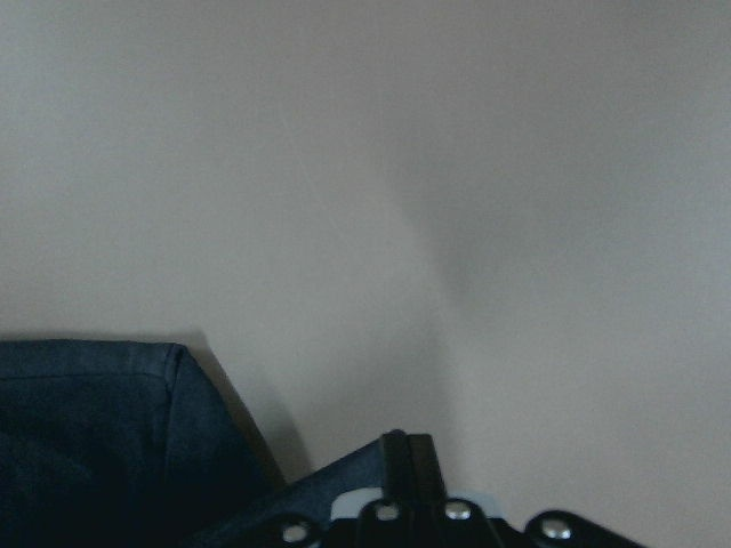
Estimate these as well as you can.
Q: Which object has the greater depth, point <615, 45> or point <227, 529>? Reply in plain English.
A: Measured from the camera, the farther of point <615, 45> and point <227, 529> is point <615, 45>.
